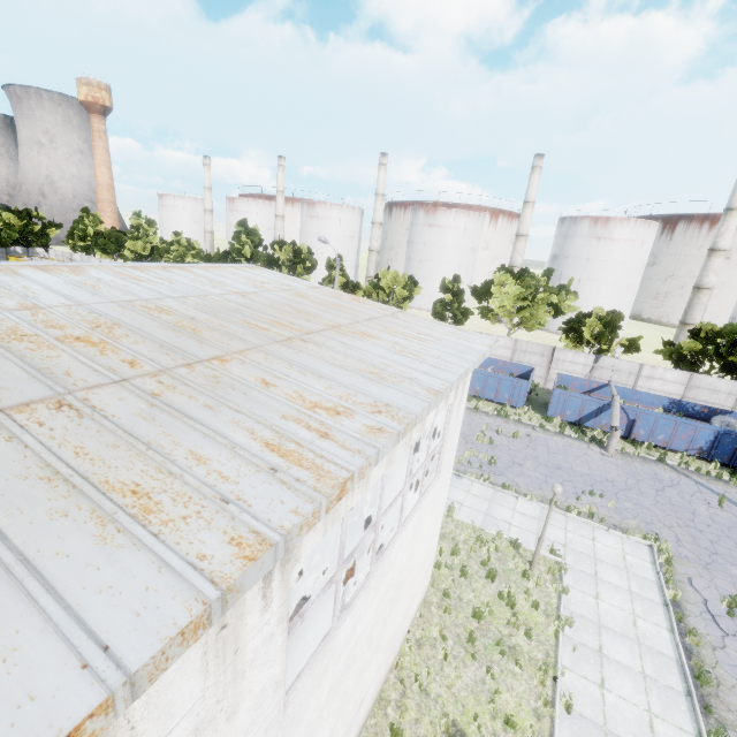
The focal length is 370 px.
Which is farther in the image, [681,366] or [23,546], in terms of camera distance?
[681,366]

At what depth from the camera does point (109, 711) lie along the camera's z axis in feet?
5.21

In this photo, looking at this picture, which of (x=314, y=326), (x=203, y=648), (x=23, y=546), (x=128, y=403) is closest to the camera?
(x=23, y=546)

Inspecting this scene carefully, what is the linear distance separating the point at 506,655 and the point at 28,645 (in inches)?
462

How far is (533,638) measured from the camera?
10461 mm

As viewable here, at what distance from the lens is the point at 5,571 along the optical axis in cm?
194

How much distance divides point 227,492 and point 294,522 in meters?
0.57

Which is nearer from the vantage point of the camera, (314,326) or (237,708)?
(237,708)

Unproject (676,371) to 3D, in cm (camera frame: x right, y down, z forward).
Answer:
(2270, 21, 2716)

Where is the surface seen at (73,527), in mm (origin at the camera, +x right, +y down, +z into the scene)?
(-1804, 974, 2250)

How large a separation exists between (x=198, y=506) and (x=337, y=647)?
4.15 metres

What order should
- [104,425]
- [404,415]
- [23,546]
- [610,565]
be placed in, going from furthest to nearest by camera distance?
[610,565]
[404,415]
[104,425]
[23,546]

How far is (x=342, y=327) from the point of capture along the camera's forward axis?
24.9 feet

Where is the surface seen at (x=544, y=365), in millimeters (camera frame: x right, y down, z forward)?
(14967, -245, 31406)

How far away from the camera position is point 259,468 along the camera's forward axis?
3.09 meters

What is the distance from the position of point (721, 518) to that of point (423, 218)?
57.0 metres

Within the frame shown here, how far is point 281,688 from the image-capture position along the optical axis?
13.0 ft

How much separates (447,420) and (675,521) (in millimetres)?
15075

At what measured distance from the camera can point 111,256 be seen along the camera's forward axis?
6272 centimetres

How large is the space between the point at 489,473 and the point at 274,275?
13.8 meters

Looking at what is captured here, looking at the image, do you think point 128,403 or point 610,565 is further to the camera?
point 610,565

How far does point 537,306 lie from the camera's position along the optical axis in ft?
107

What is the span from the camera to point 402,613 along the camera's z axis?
29.1 ft
